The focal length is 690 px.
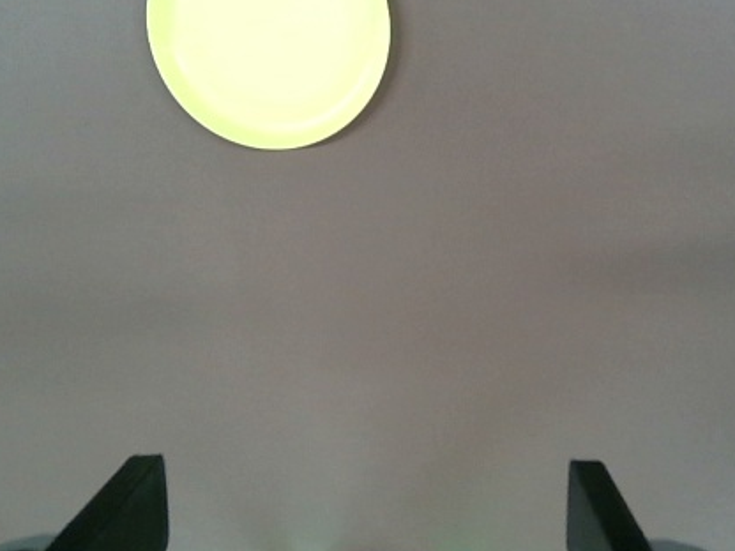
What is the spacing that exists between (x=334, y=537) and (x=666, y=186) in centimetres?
47.1

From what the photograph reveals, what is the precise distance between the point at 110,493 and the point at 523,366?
0.524 metres

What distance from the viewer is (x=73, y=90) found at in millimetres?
564

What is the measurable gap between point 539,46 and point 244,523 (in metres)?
0.538

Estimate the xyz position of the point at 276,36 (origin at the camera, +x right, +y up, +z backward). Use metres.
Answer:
(-0.071, 0.187, -0.528)

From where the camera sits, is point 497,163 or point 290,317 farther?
point 290,317

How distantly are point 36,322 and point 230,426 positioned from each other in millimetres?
201

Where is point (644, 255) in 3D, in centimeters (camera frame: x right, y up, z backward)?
(23.8, 1.7, -57.2)

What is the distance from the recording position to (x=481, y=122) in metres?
0.542

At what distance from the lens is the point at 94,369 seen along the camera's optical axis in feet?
2.173

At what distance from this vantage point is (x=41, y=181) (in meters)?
0.596

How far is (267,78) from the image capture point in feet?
1.775

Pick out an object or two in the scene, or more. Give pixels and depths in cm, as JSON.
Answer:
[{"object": "yellow plate", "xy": [269, 23], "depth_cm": 52.5}]

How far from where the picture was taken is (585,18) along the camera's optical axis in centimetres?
50.4

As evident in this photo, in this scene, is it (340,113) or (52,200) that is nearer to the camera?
(340,113)

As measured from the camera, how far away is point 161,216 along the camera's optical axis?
59.8cm

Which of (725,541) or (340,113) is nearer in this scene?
(340,113)

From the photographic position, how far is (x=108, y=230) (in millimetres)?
607
